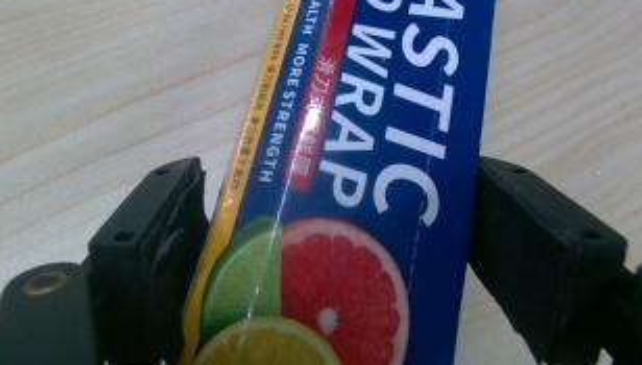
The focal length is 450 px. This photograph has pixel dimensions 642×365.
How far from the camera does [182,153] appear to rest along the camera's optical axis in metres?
0.138

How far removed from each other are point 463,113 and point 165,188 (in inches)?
2.47

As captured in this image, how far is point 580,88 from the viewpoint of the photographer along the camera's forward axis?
173mm

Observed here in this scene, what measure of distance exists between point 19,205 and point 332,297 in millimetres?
100

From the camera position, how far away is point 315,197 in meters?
0.084

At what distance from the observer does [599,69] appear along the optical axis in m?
0.178

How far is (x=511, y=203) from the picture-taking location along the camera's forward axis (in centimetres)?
7.8

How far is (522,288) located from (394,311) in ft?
0.071

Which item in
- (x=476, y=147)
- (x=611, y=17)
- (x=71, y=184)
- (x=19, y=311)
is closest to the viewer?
(x=19, y=311)

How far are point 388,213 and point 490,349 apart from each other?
3.14 inches

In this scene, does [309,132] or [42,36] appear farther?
[42,36]

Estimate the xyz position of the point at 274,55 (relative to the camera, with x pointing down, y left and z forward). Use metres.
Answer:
(-0.027, 0.010, 0.093)

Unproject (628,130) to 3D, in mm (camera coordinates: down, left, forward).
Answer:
(-19, -113, 173)

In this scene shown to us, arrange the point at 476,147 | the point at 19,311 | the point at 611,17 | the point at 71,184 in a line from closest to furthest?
1. the point at 19,311
2. the point at 476,147
3. the point at 71,184
4. the point at 611,17

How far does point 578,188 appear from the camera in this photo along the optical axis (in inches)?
6.37

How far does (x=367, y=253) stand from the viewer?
8.4cm

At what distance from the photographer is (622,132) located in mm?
172

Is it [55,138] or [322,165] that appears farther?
[55,138]

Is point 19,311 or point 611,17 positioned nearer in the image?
point 19,311

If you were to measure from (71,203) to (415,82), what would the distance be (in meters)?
0.102

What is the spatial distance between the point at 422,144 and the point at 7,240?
115 millimetres

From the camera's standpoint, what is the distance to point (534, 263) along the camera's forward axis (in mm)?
74

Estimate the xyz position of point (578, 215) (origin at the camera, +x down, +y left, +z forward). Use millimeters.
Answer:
(5, -40, 73)
